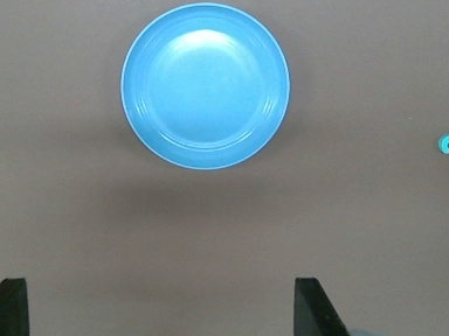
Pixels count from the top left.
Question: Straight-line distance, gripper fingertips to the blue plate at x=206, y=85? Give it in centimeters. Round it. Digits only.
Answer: 40

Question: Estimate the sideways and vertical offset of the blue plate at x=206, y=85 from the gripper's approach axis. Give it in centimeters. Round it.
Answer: 3 right / 7 up

